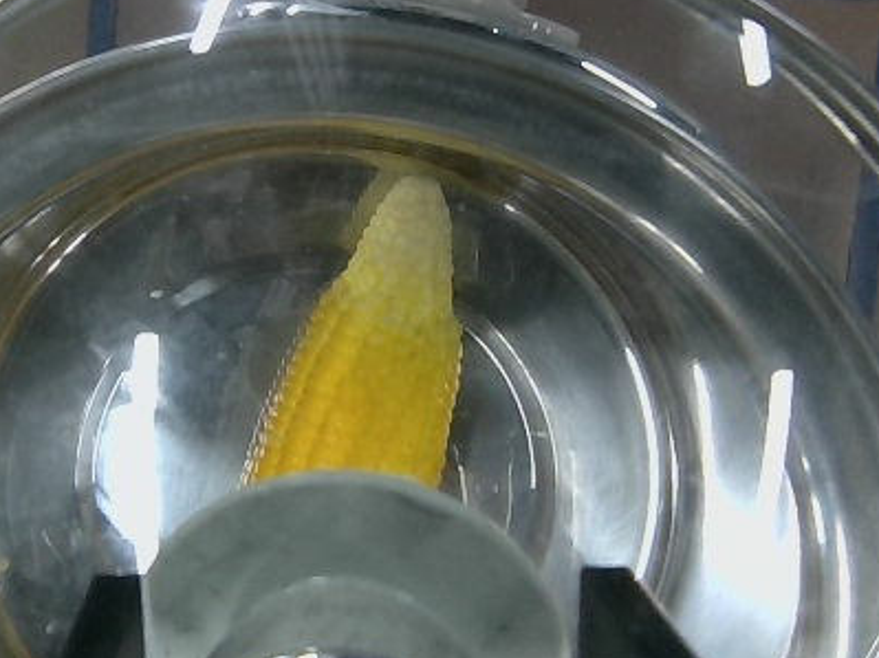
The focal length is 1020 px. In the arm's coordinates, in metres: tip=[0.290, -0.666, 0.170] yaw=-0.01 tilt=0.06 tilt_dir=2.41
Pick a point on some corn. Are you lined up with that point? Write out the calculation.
Corn: at (366, 359)
Going straight down, the gripper lands at: (360, 621)
Error right in the image: about 0.004 m
Error up in the image: about 0.028 m
Image right, in the arm's axes = (cos(yaw), sin(yaw)) = (cos(-0.01), sin(-0.01)) = (1.000, -0.010)
Image up, in the arm's axes = (-sin(yaw), cos(yaw)) = (0.010, 1.000)
Move = error right * image right + error up * image up = 0.004 * (1.000, -0.010) + 0.028 * (0.010, 1.000) = (0.004, 0.028) m
Goal = tip + move = (0.290, -0.666) + (0.004, 0.028) = (0.294, -0.638) m
Length of the move = sqrt(0.004^2 + 0.028^2) = 0.028 m
Lined up (within 0.02 m)? 0.028 >= 0.02, so no
